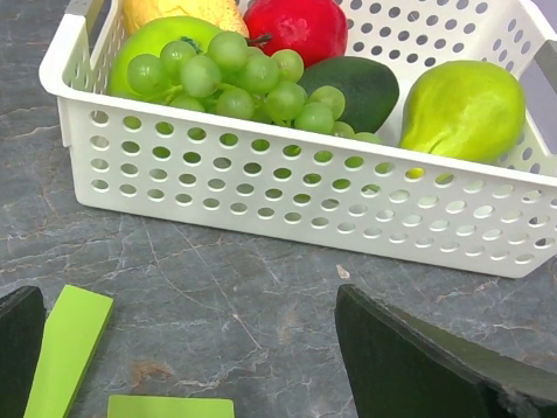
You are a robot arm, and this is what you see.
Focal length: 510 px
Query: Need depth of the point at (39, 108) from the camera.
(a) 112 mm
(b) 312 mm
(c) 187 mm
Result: b
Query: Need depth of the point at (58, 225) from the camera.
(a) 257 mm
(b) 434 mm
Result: a
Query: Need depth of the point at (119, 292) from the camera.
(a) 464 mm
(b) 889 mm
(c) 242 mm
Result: c
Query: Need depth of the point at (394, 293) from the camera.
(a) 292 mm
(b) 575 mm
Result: a
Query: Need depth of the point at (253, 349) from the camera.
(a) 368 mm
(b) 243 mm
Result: b
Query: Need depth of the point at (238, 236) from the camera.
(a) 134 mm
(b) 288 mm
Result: b
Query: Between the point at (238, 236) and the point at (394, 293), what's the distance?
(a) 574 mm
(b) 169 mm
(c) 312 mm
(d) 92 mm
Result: d
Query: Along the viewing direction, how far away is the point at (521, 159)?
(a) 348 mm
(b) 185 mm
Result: a
